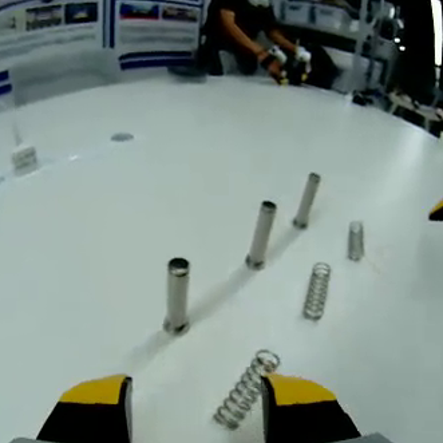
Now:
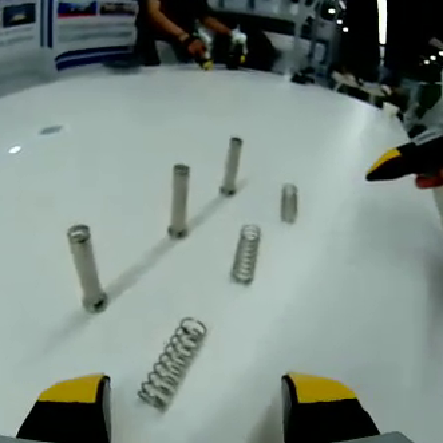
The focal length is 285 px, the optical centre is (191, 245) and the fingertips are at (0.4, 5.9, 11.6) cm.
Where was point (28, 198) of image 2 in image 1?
[104, 209]
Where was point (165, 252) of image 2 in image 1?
[243, 282]
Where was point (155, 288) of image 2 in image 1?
[234, 317]
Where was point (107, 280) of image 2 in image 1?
[189, 306]
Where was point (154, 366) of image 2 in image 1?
[230, 392]
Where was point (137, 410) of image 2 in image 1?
[210, 430]
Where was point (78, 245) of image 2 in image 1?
[175, 277]
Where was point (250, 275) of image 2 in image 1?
[320, 311]
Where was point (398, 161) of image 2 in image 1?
out of view
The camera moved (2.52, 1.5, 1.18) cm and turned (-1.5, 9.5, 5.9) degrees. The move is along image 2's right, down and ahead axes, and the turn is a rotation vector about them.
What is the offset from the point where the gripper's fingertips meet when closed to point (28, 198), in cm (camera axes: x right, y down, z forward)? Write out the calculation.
In image 1: (104, 209)
Lens distortion: too large to triangulate
Depth by eye ≈ 24.8 cm
Right of the camera ≈ -16.3 cm
Down from the camera ≈ -4.7 cm
From the fingertips = (right, down, depth) − fingertips = (-16.3, -4.7, 24.8) − (0.4, 5.9, 11.6) = (-16.7, -10.6, 13.2) cm
Between the fingers? no
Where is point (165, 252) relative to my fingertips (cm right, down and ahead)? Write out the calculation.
In image 1: (243, 282)
Lens distortion: small
Without the rotation = (243, 282) rotated by (1.5, -9.5, -5.9) degrees = (198, 271)
Shift in x = 198 − 165 = 33 px
Pixels from centre = 198 − 191 = 7 px
Depth = (focal length × move right − pixels from centre × move ahead) ÷ shift = (285 × 2.52 − 7 × 1.18) ÷ 33 = (718.2 − 8.26) ÷ 33 = 709.94 ÷ 33 = 21.5 cm
Right of the camera = (x − centre x) × depth ÷ focal length = (165 − 191) × 21.5 ÷ 285 = -2.0 cm
Down from the camera = (y − centre y) × depth ÷ focal length = (252 − 245) × 21.5 ÷ 285 = 0.5 cm
From the fingertips = (right, down, depth) − fingertips = (-2.0, 0.5, 21.5) − (0.4, 5.9, 11.6) = (-2.4, -5.4, 9.9) cm
Between the fingers? no
